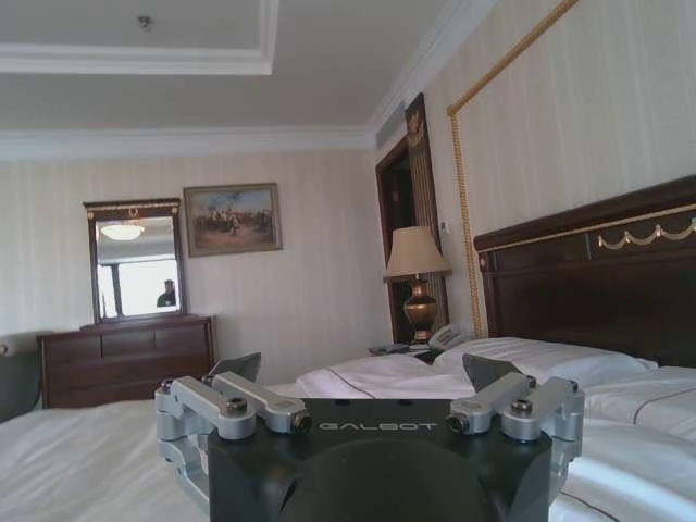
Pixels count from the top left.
Prompt: Give me the width of the framed painting at <231, 218>, please.
A: 0.78 m
B: 1.34 m
C: 3.89 m
D: 2.28 m
Response: A

Prompt: From where this photo was taken, how far away is the dark dresser at <100, 363>?
A: 2.04 m
B: 1.41 m
C: 2.96 m
Response: C

Prompt: Which is the closer of the two, the framed painting at <231, 218> or the bedside lamp at <414, 258>?
A: the bedside lamp
B: the framed painting
Response: A

